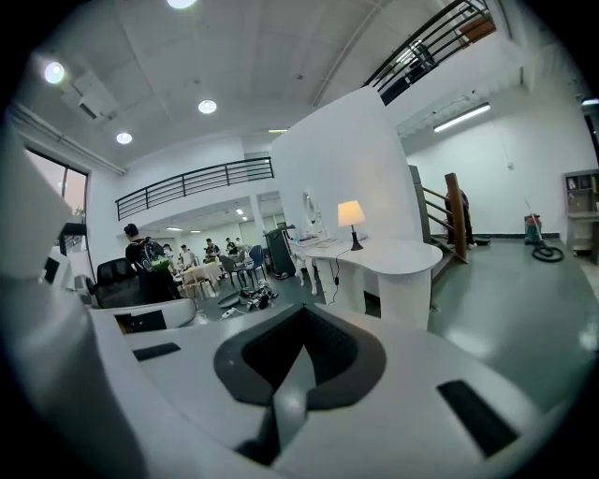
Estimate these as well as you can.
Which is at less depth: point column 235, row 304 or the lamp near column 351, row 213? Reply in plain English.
Of point column 235, row 304 and the lamp near column 351, row 213, the shallower in depth is the lamp near column 351, row 213.
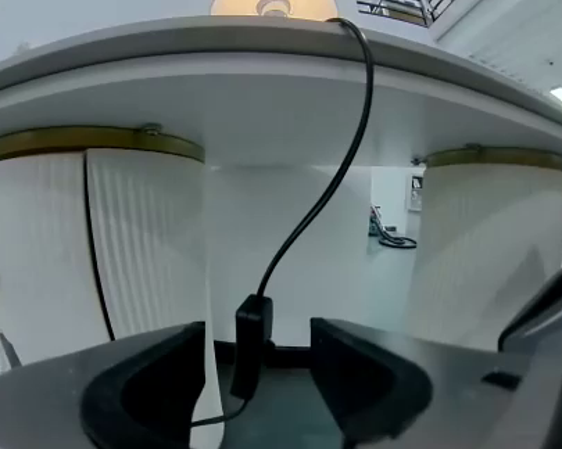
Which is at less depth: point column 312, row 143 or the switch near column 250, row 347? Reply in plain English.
Of point column 312, row 143 and the switch near column 250, row 347, the shallower in depth is the switch near column 250, row 347.
